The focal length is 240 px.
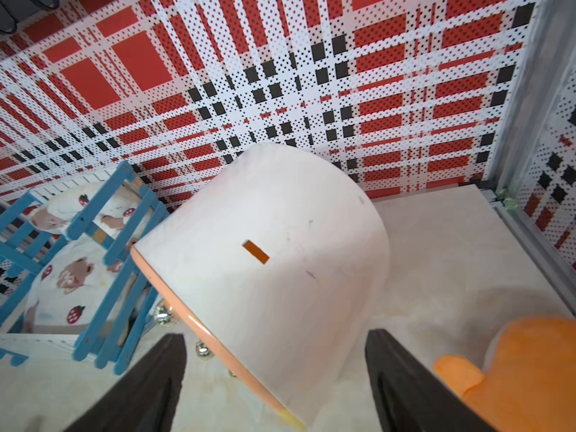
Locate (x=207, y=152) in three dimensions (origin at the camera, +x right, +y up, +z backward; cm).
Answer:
(-17.3, 12.7, -50.4)

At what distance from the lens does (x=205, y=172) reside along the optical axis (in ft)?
1.786

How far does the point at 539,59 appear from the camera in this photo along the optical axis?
346 mm

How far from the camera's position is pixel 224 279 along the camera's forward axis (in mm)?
166

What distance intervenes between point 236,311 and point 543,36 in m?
0.488

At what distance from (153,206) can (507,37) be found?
645mm

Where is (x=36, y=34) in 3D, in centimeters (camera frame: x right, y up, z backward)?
(-39.1, 26.2, -34.5)

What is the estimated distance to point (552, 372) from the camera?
216mm

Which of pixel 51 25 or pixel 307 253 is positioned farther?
pixel 51 25

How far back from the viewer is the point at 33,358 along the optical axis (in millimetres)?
477

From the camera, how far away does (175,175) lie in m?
0.552

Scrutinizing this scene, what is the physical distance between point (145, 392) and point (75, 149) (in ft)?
2.108

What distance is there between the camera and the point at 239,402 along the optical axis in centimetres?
33.4

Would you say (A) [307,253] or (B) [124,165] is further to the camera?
(B) [124,165]

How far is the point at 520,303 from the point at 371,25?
1.296ft

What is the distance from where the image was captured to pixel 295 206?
20.3cm

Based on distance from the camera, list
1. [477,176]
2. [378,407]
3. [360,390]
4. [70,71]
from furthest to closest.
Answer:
[477,176], [70,71], [360,390], [378,407]

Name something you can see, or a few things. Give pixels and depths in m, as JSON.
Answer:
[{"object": "toy", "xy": [542, 365], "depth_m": 0.221}]
